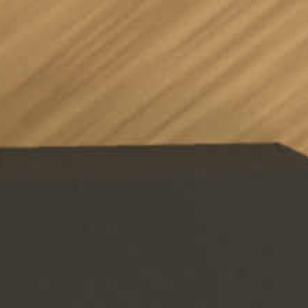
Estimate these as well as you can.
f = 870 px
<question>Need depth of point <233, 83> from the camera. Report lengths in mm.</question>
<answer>About 251 millimeters from the camera.</answer>
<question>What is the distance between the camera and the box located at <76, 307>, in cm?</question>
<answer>Roughly 19.9 centimeters from the viewpoint.</answer>
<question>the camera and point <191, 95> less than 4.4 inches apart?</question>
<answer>Nope.</answer>
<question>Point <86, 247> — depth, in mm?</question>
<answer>About 197 millimeters.</answer>
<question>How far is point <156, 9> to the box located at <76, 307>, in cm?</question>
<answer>9.1 centimeters</answer>
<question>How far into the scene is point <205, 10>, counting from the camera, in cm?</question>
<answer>Approximately 24.8 centimeters.</answer>
